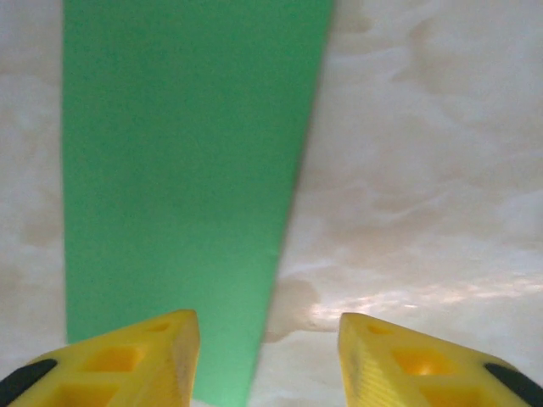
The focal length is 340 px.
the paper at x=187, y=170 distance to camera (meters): 0.129
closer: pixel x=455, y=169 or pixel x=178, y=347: pixel x=178, y=347
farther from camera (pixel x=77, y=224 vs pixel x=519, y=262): pixel x=77, y=224
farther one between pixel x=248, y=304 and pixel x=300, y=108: pixel x=248, y=304
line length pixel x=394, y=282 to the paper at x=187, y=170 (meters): 0.090
